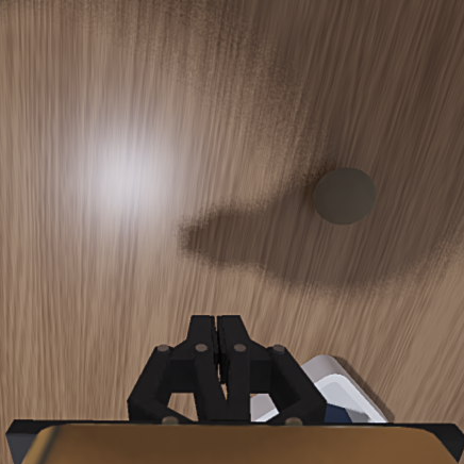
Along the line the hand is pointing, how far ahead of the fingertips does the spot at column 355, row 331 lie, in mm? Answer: Approximately 114 millimetres.
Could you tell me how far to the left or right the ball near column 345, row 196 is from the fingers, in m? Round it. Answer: Roughly 0.09 metres right for the ball near column 345, row 196.
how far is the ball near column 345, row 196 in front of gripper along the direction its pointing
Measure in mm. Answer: Around 79 millimetres to go.
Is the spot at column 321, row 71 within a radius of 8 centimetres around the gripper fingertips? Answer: nope
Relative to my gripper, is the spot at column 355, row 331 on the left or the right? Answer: Right, judging by the image.
